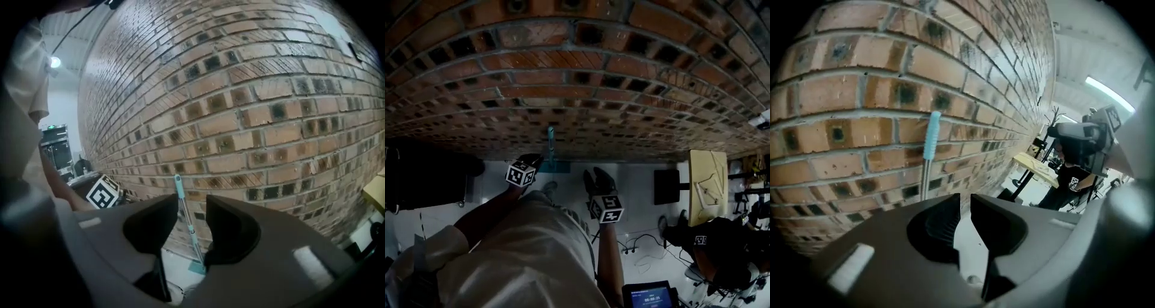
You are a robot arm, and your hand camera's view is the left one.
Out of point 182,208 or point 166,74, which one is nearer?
point 166,74

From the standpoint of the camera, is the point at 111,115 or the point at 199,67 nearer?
the point at 199,67

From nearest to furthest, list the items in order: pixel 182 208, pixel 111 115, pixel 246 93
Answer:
pixel 246 93, pixel 182 208, pixel 111 115

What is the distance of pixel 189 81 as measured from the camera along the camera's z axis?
0.24 metres

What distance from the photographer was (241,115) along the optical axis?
0.21m

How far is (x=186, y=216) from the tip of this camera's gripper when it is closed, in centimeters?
39.8

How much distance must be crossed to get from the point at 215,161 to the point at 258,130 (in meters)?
0.15

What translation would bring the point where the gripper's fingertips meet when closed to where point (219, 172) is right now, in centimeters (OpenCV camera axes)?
(9.3, 1.5, 17.0)

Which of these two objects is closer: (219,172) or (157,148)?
(219,172)

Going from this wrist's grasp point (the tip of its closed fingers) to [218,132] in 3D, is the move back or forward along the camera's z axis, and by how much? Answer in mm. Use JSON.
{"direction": "forward", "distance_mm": 143}

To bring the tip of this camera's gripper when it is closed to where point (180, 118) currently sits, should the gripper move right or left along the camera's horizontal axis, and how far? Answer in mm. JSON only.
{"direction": "left", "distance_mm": 35}

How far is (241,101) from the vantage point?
0.668 feet

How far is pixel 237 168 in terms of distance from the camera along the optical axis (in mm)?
251

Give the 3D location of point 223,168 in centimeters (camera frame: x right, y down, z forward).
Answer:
(9.6, 5.5, 26.8)

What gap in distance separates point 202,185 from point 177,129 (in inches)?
8.47

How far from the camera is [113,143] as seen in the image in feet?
1.80

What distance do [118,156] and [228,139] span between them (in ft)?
2.32

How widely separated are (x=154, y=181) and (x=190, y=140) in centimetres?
29.7

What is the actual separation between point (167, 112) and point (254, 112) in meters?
0.27

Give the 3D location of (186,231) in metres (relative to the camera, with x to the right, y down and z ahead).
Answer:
(-0.036, 0.477, 0.439)

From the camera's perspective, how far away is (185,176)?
335mm

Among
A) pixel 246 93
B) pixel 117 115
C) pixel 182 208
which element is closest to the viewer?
pixel 246 93

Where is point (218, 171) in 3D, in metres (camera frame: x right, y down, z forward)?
(0.084, 0.064, 0.277)

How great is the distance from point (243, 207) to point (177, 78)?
0.36 metres

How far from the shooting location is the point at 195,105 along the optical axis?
10.05 inches

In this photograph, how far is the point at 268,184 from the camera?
22.2 cm

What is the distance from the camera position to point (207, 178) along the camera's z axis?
299 millimetres
